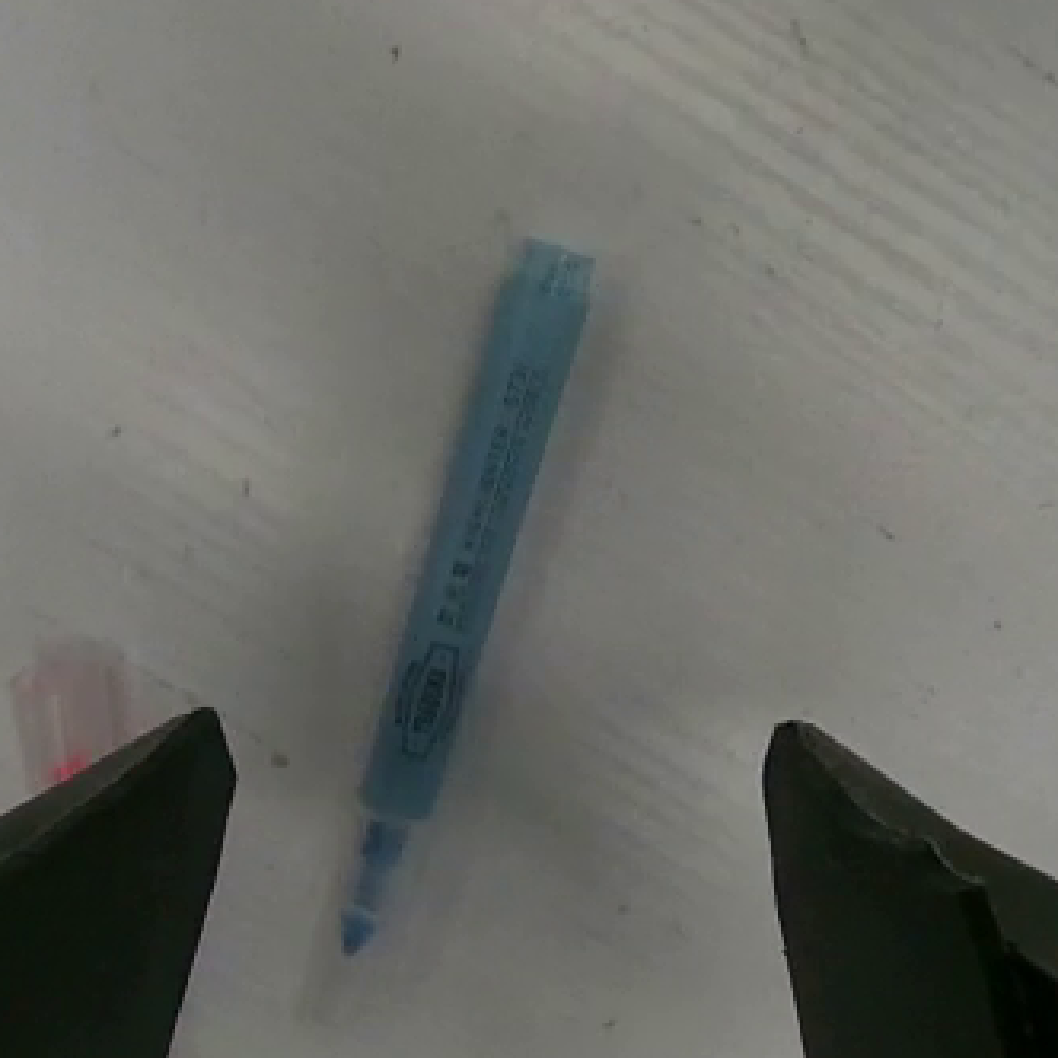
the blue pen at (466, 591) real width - 0.012 meters.
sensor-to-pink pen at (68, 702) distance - 0.182 meters.
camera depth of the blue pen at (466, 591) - 0.170 meters.
